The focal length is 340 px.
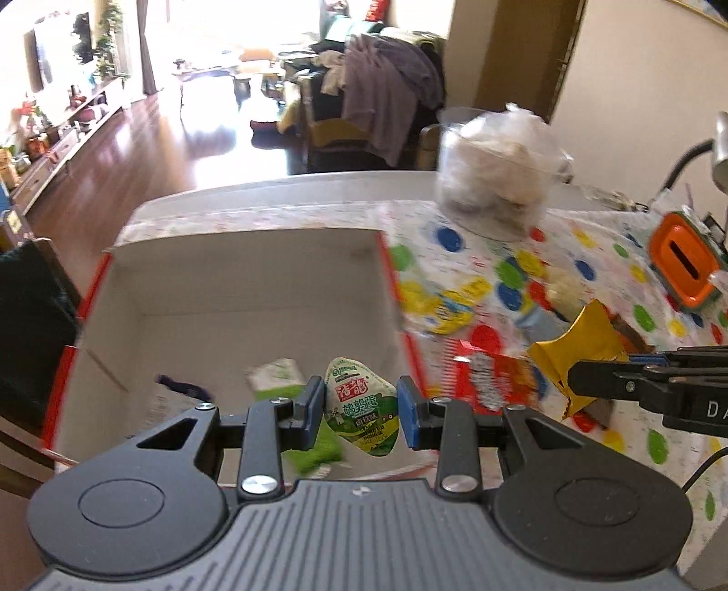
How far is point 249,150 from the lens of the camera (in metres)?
2.206

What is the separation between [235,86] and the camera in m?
2.858

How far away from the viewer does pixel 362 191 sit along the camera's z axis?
1.778ft

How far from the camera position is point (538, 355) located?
0.557 feet

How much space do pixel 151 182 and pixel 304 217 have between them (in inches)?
81.12

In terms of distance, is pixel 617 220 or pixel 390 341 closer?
pixel 390 341

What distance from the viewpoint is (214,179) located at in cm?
192.4

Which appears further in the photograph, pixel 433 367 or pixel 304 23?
pixel 304 23

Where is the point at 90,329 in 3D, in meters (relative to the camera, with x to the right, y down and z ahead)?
(-0.235, 0.022, 0.229)

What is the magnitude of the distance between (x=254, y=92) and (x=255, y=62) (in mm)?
454

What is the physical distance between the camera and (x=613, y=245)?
1.791 ft

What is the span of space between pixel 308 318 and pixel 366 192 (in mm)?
274

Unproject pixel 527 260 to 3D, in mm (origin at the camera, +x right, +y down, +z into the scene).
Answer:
(255, -66, 475)

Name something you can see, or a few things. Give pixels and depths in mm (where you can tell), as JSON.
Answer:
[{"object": "open red-and-white cardboard box", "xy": [255, 277], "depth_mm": 334}, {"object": "balloon-print tablecloth", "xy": [592, 268], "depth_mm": 485}, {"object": "red bag", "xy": [494, 380], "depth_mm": 307}, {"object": "yellow-blue wrapper", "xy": [439, 307], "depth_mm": 389}, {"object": "green-and-white egg snack packet", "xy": [363, 413], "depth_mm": 144}, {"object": "green packet", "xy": [291, 387]}]

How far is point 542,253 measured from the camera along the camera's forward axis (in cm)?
49.1

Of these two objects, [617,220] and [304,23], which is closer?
[617,220]

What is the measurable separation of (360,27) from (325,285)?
3.151 metres

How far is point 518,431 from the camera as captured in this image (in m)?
0.079
